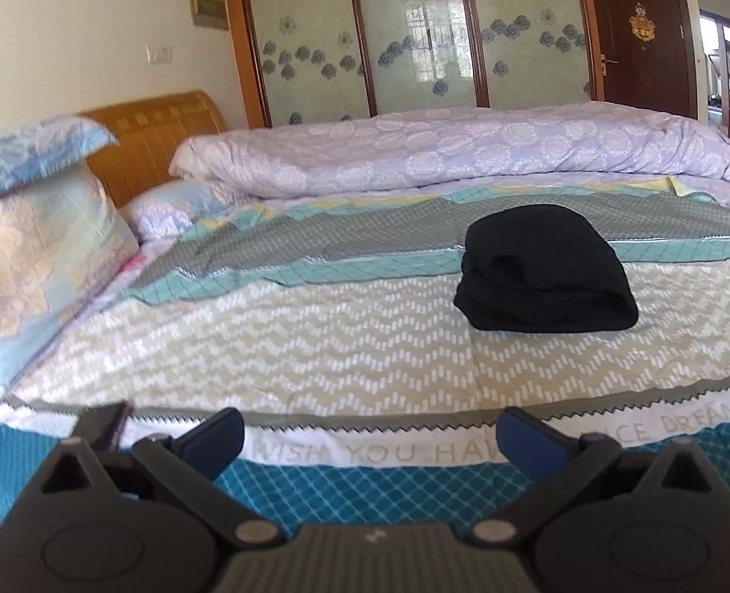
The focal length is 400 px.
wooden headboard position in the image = (160,130)
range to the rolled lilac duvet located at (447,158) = 1041 mm.
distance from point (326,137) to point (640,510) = 1503 mm.
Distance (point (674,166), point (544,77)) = 1361 mm.
